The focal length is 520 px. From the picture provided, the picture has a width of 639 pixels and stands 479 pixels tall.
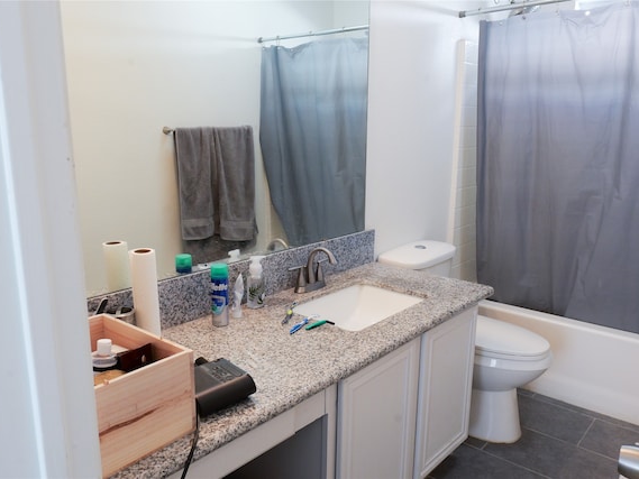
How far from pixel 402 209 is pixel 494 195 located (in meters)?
0.63

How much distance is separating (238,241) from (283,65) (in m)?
0.63

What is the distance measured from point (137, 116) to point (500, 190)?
1.95m

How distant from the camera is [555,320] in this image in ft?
8.70

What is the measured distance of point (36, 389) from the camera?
45cm

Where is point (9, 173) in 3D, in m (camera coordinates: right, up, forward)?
(-0.25, 0.05, 0.41)

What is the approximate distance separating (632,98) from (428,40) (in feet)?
3.01

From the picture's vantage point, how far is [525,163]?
2651 millimetres

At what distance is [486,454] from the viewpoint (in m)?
2.20

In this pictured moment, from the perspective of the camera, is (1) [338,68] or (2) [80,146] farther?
(1) [338,68]

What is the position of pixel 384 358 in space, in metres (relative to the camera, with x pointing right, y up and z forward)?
(0.18, -0.34, 1.49)

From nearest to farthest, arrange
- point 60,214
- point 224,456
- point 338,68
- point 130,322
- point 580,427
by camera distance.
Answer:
point 60,214 < point 224,456 < point 130,322 < point 338,68 < point 580,427

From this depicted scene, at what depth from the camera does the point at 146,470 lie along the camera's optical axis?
907 millimetres

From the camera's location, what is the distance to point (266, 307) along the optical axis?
170 cm

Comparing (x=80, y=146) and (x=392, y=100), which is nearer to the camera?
(x=80, y=146)

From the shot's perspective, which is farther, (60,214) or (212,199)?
(212,199)

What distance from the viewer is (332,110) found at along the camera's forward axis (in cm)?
204

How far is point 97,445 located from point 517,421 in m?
2.17

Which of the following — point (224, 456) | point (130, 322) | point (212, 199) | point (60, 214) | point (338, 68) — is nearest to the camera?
point (60, 214)

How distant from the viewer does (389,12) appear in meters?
2.13

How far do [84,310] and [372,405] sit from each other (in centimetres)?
114

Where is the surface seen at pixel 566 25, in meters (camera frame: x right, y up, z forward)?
(1.13, 0.98, 2.43)

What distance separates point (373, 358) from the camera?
4.55ft
